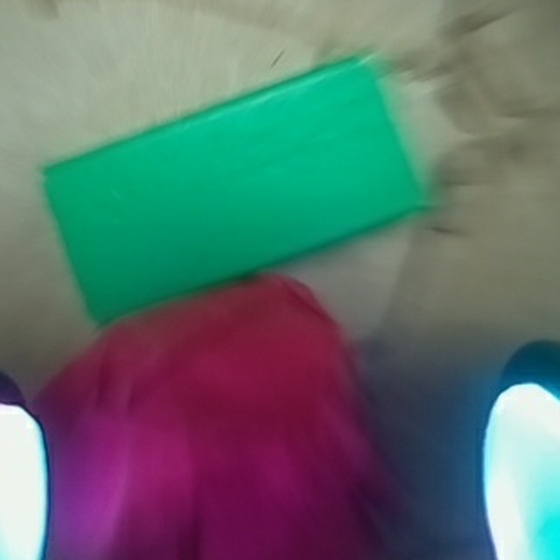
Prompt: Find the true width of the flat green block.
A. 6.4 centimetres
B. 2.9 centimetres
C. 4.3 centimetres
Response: B

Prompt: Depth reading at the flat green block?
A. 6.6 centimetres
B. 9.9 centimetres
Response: B

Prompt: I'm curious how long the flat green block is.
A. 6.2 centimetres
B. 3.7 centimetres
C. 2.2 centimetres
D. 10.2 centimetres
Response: A

